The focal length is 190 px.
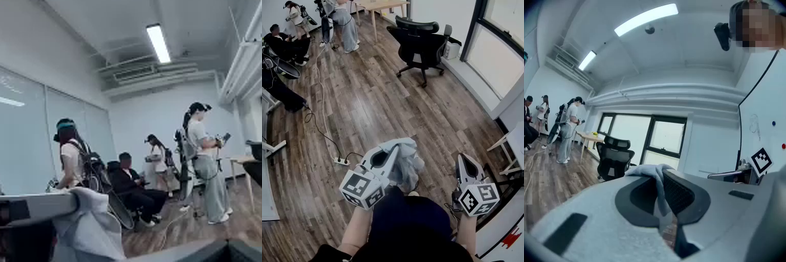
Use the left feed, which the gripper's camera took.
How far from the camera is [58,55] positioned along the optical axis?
11.193 feet

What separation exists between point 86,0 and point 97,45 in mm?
1186

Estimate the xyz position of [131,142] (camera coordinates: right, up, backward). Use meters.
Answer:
(-0.006, -0.274, -4.877)

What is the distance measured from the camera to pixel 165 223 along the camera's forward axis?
2.760 m

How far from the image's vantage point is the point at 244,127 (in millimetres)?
3602

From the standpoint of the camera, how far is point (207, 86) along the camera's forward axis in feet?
14.672

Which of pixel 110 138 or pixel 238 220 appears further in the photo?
pixel 110 138

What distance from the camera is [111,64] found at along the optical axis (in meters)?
4.545

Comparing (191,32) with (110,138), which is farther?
(110,138)

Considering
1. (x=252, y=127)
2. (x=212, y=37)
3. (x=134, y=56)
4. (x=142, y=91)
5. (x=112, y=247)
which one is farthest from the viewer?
(x=142, y=91)

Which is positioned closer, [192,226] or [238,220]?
[238,220]

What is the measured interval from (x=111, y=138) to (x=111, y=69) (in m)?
1.591

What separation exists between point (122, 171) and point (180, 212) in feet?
3.804

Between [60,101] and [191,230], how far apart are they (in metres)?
2.763

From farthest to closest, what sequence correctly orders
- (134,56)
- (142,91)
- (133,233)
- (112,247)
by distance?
(142,91) → (134,56) → (133,233) → (112,247)

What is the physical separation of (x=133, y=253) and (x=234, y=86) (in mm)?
2986

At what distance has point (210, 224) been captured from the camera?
2164mm

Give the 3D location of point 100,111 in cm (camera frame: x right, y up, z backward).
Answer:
(-69.2, 42.5, -468.3)

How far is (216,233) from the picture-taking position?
187.8 centimetres

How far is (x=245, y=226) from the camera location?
1710mm

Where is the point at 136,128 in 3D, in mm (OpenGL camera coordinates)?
(117, 62, -4890)

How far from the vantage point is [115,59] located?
4.469m

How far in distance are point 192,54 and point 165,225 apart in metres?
3.674
